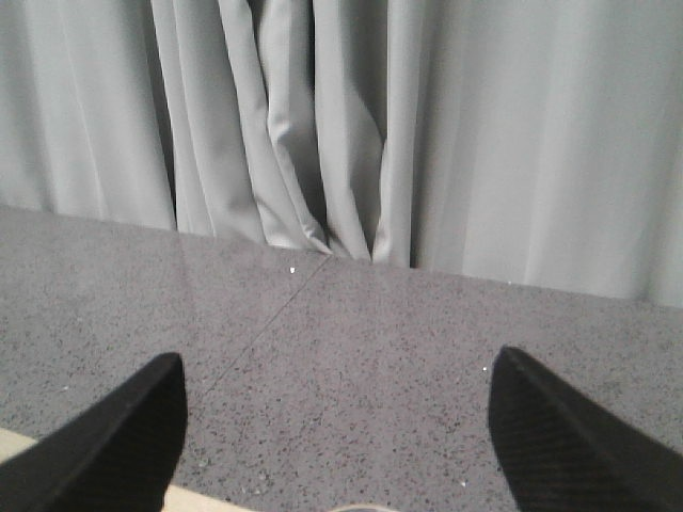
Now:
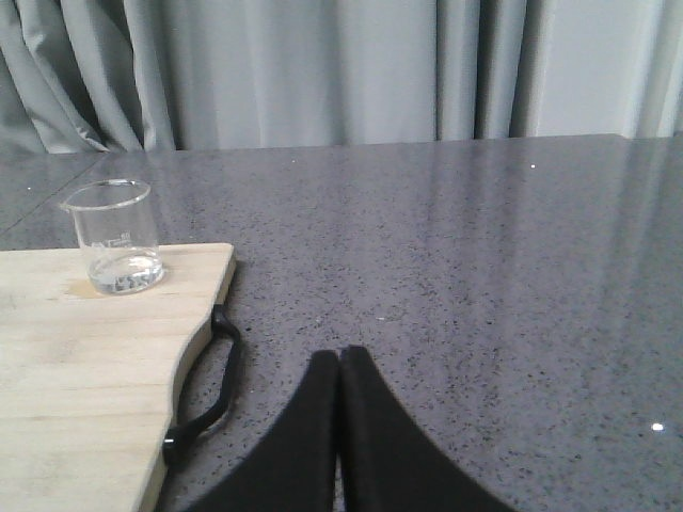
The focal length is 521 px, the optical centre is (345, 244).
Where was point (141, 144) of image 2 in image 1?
[369, 252]
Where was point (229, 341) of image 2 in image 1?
out of view
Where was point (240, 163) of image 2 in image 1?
[497, 314]
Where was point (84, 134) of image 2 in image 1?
[310, 233]
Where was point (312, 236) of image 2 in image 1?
out of view
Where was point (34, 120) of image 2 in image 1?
[260, 207]
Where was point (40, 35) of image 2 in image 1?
[285, 124]
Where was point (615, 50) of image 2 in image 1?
out of view
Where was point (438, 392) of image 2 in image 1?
out of view
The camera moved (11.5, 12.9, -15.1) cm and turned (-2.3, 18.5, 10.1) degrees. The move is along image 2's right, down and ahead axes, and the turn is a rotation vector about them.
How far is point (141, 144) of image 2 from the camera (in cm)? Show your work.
Match in image 1: (369, 252)
Lens distortion: small
With the camera's turn undone = (369, 252) rotated by (2.3, -18.5, -10.1) degrees = (197, 242)
Shift in y = 242 − 144 = 98 px
Pixels from centre = 242 − 244 = -2 px
Depth = (focal length × move down − pixels from centre × move ahead) ÷ shift = (521 × 12.9 − (-2) × (-15.1)) ÷ 98 = (6720.9 − 30.2) ÷ 98 = 6690.7 ÷ 98 = 68.3 cm
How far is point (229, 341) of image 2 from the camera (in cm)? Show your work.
Match in image 1: out of view, so can't triangulate
Depth ≈ 31.0 cm
